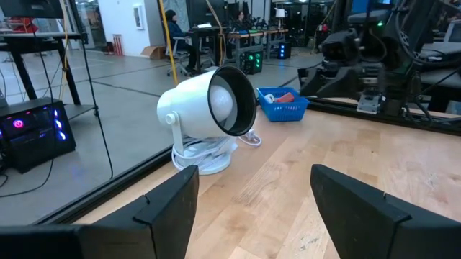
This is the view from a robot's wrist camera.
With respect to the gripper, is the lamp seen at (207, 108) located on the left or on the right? Left
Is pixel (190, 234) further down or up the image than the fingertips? Down
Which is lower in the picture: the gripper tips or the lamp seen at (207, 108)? The gripper tips
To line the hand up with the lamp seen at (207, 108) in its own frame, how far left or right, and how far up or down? 4.6 centimeters to the left and 2.4 centimeters down
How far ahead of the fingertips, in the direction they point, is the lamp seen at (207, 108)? 21.6 centimeters
